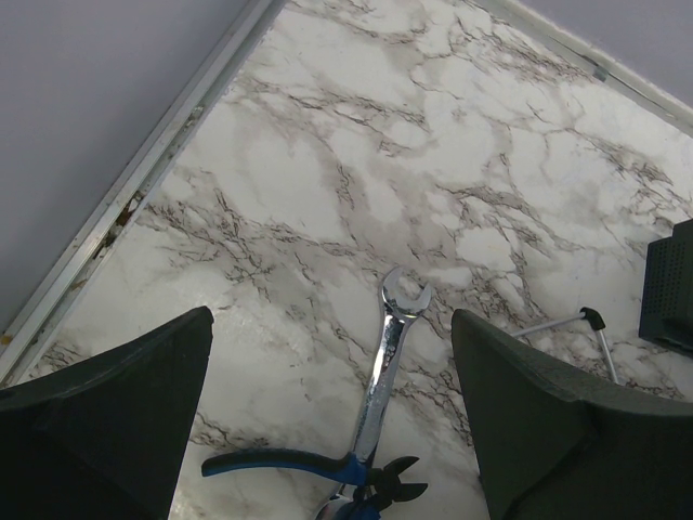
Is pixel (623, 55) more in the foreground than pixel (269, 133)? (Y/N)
N.
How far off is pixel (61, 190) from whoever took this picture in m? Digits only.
0.292
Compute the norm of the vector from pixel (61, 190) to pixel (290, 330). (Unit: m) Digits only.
0.189
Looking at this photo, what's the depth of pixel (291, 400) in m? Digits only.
0.313
